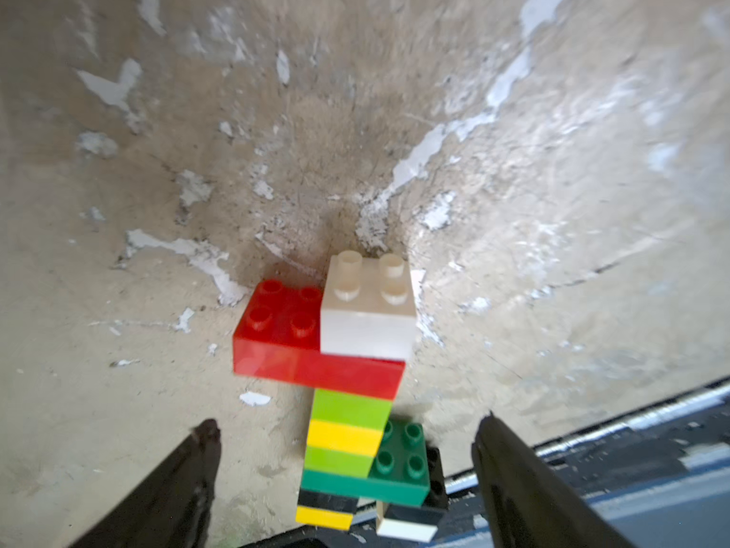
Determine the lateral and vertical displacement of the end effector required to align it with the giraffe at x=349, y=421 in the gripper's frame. Left by 0.3 centimeters, down by 3.2 centimeters.
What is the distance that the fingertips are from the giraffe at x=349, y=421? 4.3 centimeters.
